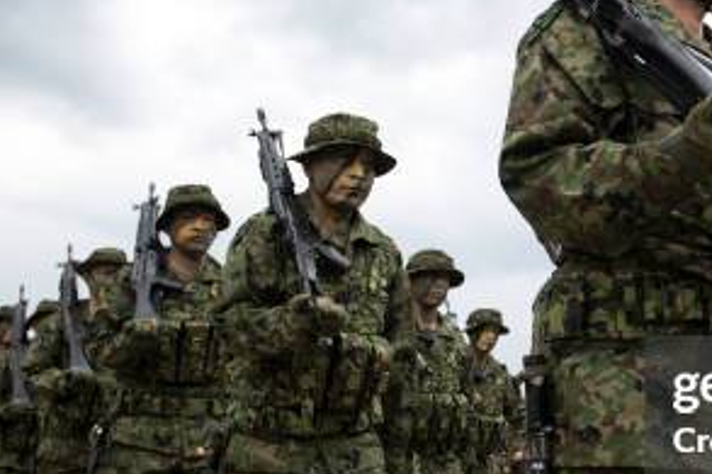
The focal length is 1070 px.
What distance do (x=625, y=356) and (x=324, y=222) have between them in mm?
3306

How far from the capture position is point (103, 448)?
7.31 meters

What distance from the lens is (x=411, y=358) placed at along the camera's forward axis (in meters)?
6.17

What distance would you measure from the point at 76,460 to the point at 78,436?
0.66 feet

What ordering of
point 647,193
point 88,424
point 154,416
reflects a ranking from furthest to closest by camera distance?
point 88,424
point 154,416
point 647,193

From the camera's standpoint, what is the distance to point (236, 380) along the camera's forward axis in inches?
226

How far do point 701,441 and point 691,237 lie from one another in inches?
21.6

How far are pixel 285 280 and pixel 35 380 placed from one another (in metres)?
4.71

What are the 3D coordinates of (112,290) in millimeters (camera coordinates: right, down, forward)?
(-1623, 364, 7590)

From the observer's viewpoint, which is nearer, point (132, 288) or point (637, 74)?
point (637, 74)

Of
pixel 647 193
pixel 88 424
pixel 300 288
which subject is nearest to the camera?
pixel 647 193

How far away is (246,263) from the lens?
18.5 ft

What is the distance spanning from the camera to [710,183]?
2640 mm

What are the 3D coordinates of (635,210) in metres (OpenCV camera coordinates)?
(0.71, -0.07, 2.68)

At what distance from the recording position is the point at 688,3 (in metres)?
3.25

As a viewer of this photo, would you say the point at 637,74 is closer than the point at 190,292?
Yes

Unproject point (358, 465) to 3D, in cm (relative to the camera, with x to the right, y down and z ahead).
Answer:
(2, 113, 535)

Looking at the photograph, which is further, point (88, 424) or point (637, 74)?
point (88, 424)

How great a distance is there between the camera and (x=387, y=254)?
6.03 metres

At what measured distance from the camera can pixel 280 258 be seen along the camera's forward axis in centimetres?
569

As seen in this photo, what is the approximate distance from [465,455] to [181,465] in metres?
4.32

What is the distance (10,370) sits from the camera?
1213 centimetres

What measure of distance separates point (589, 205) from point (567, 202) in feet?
0.21
